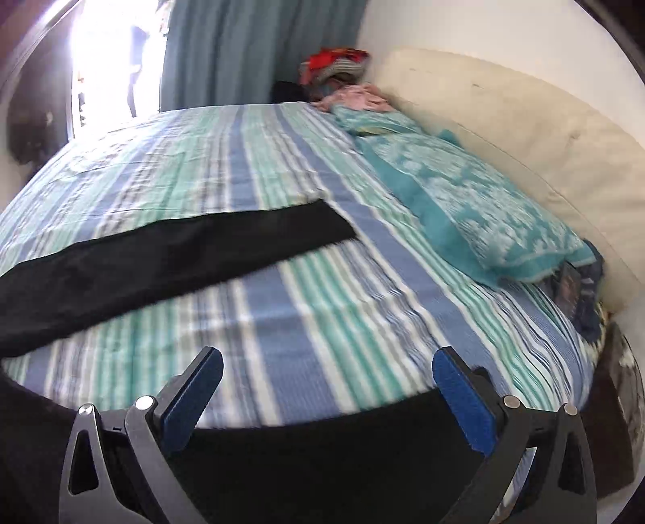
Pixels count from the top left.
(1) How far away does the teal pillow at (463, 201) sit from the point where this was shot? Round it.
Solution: 39cm
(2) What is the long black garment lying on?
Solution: The bed's striped cover
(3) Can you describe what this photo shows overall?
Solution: A bedroom is seen from a gripper whose two dark jaws with blue pads show at the bottom. A bed with a striped cover, patterned pillows and a padded headboard fills most of the view, with a black garment spread across it. Bright light comes in beside a curtain at the back.
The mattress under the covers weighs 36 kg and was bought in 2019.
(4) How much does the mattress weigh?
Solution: The mattress weighs 36 kg.
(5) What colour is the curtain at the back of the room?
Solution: Greyish blue
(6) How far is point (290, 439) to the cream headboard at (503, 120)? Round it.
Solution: 94cm
